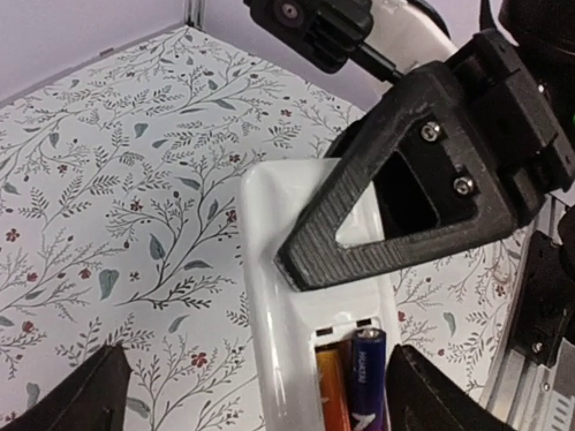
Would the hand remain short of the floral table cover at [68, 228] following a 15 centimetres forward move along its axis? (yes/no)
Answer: Yes
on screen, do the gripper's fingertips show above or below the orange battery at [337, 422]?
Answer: Above
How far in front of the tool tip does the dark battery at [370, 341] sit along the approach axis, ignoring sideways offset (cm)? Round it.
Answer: 1 centimetre
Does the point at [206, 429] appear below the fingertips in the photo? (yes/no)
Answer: Yes
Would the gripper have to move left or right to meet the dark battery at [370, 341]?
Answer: Right
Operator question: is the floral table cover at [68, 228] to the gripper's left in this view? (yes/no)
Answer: Yes
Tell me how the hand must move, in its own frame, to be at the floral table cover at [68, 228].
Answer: Left by 19.9 centimetres, down by 13.0 centimetres and forward by 25.5 centimetres
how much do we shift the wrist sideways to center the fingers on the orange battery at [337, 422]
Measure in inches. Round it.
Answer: Right by 1 inch
